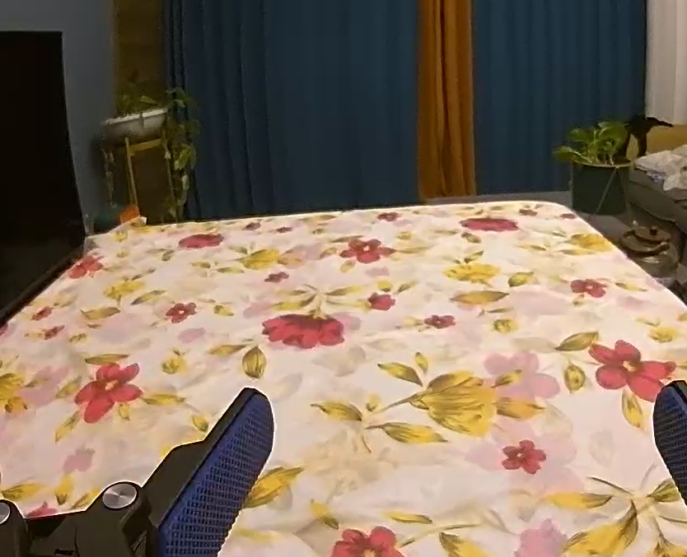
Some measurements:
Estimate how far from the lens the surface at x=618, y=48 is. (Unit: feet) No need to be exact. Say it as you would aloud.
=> Nine feet.
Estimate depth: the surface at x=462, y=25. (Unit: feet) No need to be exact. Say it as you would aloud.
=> Nine feet.
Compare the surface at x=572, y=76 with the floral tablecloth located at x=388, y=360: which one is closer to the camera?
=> The floral tablecloth located at x=388, y=360.
